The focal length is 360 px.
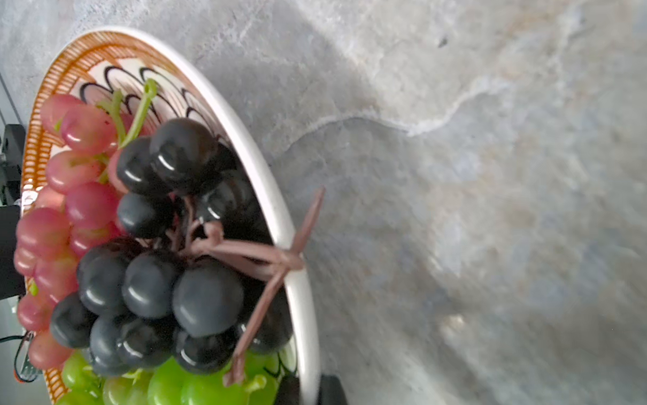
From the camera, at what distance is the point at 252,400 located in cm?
11.6

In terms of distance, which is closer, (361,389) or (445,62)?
(445,62)

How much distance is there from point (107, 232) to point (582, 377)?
0.158m

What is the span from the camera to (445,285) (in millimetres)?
106

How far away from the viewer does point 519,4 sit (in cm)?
8.6

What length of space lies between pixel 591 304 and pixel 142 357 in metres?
0.122

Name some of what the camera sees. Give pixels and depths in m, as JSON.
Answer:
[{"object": "bare grape plate", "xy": [72, 62], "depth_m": 0.149}]

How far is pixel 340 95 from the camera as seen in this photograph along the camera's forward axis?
117mm

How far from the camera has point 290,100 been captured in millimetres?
129

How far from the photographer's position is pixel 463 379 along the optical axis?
10.7 centimetres

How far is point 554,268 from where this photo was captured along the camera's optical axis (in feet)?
0.295

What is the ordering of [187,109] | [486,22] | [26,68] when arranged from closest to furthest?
[486,22], [187,109], [26,68]

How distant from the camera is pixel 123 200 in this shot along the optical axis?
11.7 cm

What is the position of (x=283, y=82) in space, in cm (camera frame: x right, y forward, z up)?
(-1.5, 13.0, 4.1)

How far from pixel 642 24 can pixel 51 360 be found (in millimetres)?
231

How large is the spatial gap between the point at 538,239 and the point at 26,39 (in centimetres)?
36.3

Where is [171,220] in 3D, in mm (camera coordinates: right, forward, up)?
(-51, 119, -5)

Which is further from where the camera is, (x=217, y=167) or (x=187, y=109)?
(x=187, y=109)
